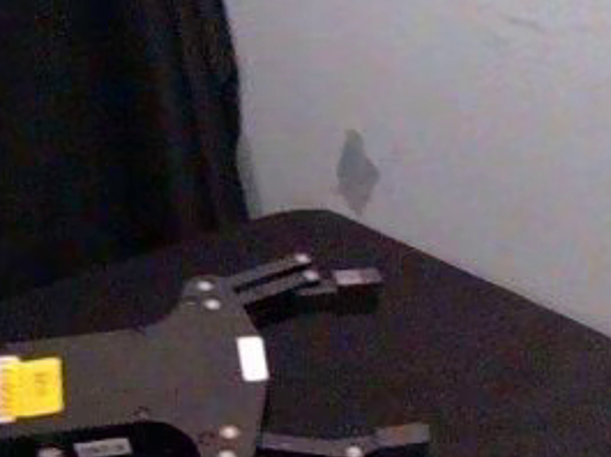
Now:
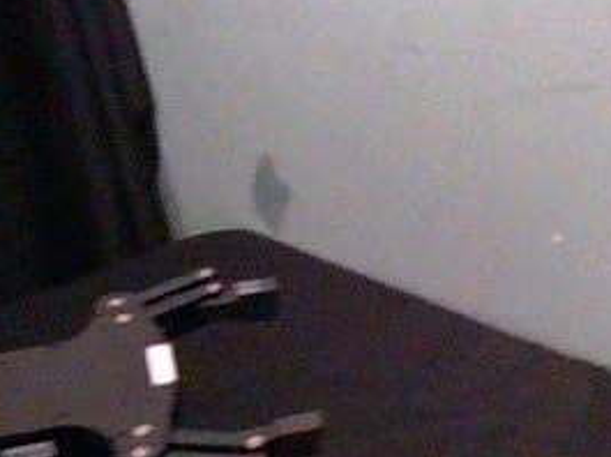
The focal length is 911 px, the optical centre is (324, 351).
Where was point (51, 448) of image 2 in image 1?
[126, 445]
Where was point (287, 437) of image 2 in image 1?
[388, 449]
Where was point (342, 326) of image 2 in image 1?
[430, 319]
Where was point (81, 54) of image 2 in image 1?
[167, 20]
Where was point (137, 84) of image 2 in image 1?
[222, 53]
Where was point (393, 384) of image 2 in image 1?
[485, 386]
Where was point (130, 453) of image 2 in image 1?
out of view
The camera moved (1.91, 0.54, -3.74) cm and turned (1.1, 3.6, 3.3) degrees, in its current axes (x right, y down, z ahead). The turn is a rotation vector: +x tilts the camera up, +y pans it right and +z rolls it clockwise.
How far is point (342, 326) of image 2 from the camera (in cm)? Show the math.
In image 1: (430, 319)
Lens distortion: small
Without the rotation = (430, 319) rotated by (-1.1, -3.6, -3.3) degrees = (371, 332)
Parallax in x = 371 - 342 = 29 px
Pixels from centre = 371 - 324 = 47 px
Depth = (focal length × move right - pixels from centre × move ahead) / parallax = (911 × 1.91 - 47 × (-3.74)) / 29 = (1740.01 - (-175.78)) / 29 = 1915.79 / 29 = 66.1 cm
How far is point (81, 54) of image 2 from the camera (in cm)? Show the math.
In image 1: (167, 20)
Lens distortion: small
Without the rotation = (167, 20) rotated by (-1.1, -3.6, -3.3) degrees = (90, 47)
Parallax in x = 90 - 81 = 9 px, too small to triangulate
Estimated depth ≈ 89.1 cm
